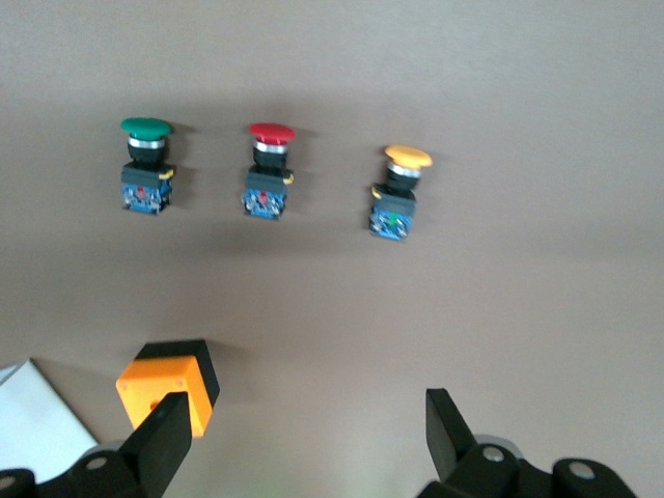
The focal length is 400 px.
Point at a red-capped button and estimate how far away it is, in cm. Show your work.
Pixel: (273, 134)
Endpoints: (251, 132), (295, 136)
Size in pixels = sqrt((295 - 251)^2 + (136 - 132)^2) = 44 px
True size ≈ 3.6 cm
Depth = focal length * true size / size in pixels = 400 * 3.6 / 44 = 32.7 cm
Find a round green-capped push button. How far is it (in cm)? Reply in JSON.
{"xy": [143, 129], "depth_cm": 32.6}
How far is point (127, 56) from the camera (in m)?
0.330
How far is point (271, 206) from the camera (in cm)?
34.9
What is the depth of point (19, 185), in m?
0.379
